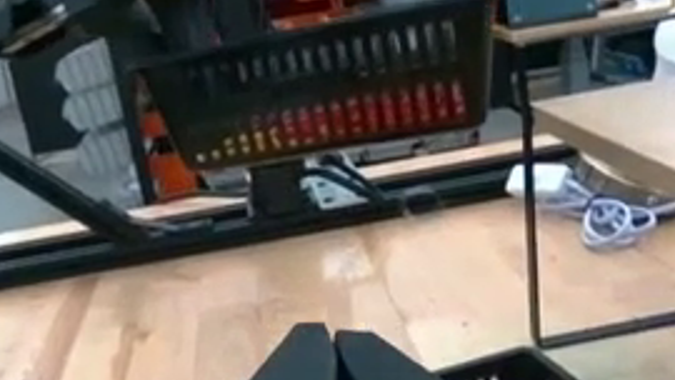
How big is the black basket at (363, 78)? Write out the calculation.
Actual size ≈ 13.5 cm
Edges: (166, 123), (491, 52)
Size in the image = √((491 − 166)² + (123 − 52)²) = 333 px
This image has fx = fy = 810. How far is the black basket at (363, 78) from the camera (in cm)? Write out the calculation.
Depth = focal length × actual size ÷ size in the image = 810 × 13.5 ÷ 333 = 32.8 cm
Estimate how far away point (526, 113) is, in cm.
42.9
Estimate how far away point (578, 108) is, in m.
0.400
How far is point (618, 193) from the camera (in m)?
0.634
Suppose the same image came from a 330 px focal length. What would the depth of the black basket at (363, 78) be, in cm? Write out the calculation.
Depth = focal length × actual size ÷ size in the image = 330 × 13.5 ÷ 333 = 13.4 cm
